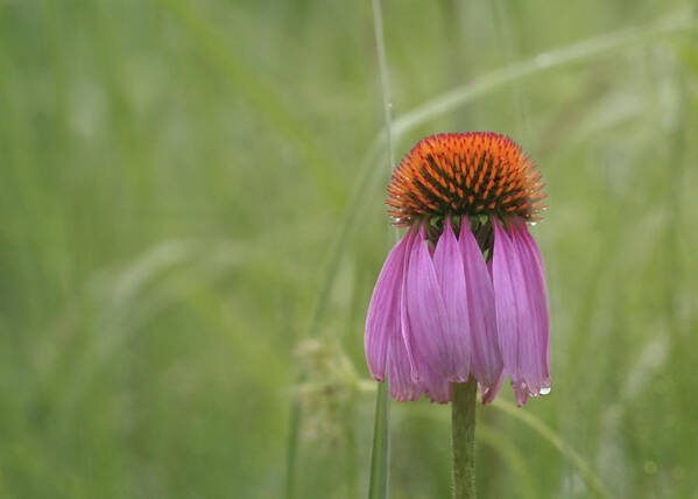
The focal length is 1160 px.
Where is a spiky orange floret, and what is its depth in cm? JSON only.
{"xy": [465, 178], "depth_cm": 26.7}
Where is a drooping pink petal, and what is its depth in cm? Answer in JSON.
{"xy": [520, 308], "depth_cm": 24.4}
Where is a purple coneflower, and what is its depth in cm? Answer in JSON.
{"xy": [463, 273], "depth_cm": 24.5}
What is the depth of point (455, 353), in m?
0.24
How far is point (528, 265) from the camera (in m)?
0.25
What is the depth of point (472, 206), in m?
0.27
